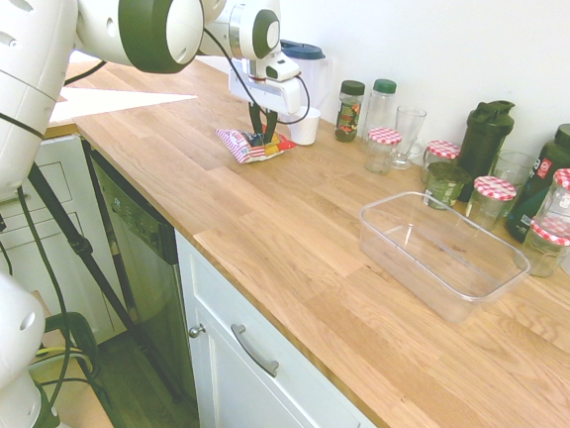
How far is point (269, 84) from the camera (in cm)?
85.9
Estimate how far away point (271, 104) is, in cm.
88.6
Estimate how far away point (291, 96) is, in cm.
84.3
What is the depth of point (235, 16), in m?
0.698
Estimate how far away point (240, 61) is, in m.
0.897
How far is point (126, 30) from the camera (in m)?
0.350
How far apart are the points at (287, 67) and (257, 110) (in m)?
0.154
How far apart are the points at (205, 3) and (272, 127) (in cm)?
44.5
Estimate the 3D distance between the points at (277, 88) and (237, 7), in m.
0.187
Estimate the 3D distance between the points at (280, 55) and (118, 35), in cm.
54.0
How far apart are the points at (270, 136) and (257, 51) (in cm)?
25.2
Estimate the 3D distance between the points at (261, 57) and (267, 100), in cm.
14.3
